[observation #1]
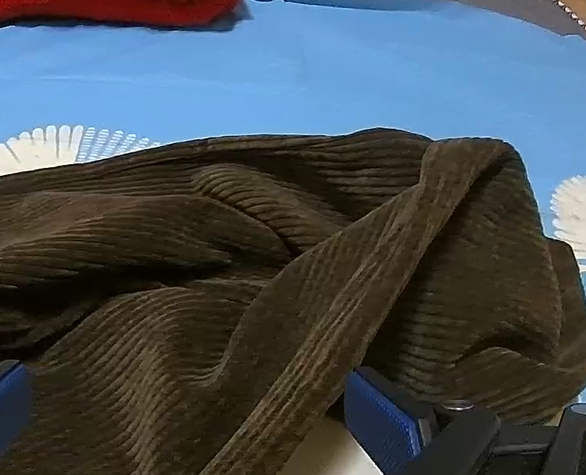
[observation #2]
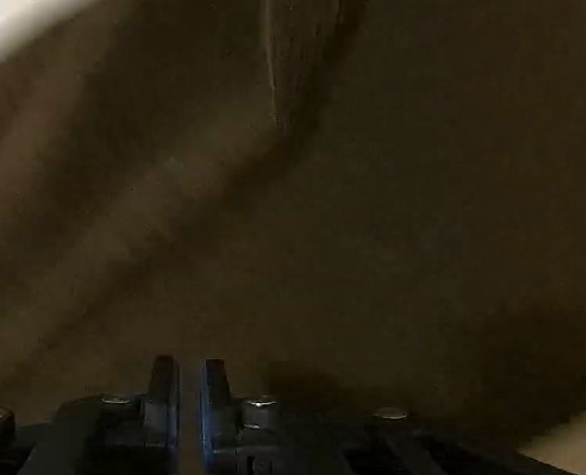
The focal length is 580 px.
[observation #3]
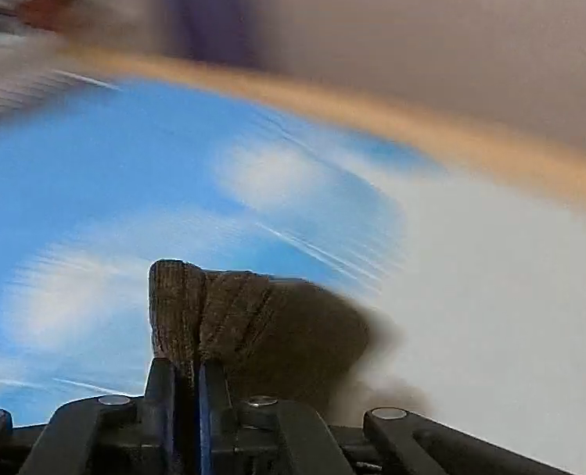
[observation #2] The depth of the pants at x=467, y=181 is 9.3 inches.
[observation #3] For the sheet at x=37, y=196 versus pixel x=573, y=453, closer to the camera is pixel x=573, y=453.
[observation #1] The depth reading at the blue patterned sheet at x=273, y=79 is 28.0 inches.
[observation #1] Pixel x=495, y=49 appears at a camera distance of 35.6 inches.
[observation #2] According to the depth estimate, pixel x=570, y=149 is 9.2 inches from the camera.
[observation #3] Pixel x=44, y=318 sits 21.4 inches from the camera.
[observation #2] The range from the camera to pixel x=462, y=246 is 9.1 inches.
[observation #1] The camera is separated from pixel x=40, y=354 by 13.3 inches.
